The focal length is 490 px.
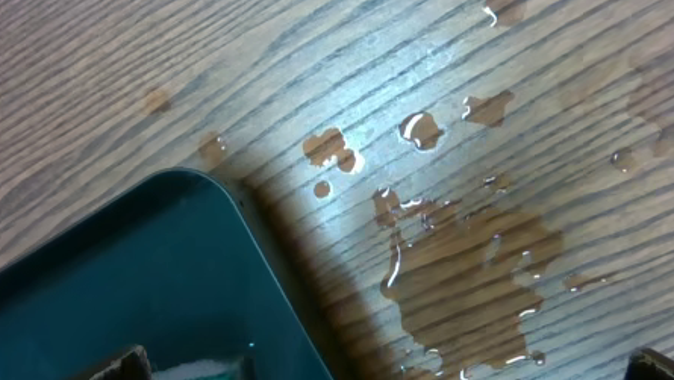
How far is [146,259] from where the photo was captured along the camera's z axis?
0.781 feet

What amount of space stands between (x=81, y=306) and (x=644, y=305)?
10.18 inches

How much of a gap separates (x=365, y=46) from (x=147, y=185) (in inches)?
4.17

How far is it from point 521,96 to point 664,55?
0.059 metres

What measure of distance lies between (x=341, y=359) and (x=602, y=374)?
115mm

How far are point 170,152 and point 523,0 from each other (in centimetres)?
16.8

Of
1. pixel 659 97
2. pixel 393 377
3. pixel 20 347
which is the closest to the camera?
pixel 659 97

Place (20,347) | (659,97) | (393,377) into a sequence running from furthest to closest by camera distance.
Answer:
(20,347) > (393,377) > (659,97)

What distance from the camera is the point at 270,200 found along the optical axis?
0.741ft

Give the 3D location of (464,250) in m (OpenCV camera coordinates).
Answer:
(0.056, 0.027, 0.211)

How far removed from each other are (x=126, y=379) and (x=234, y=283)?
5.52 inches

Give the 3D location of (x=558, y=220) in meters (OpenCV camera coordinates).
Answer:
(0.095, 0.013, 0.202)

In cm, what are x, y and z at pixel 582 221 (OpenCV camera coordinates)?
(10.5, 1.4, 20.0)

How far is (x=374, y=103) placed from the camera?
213mm

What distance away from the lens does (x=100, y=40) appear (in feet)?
0.768

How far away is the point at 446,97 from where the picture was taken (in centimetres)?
20.6

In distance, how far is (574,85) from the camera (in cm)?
19.5

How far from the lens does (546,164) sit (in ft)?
0.658

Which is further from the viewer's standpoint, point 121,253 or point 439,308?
point 121,253

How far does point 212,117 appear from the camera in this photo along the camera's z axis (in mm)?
227

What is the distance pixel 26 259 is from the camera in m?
0.227

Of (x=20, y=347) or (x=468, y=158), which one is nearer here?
(x=468, y=158)

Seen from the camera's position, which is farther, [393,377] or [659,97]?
[393,377]
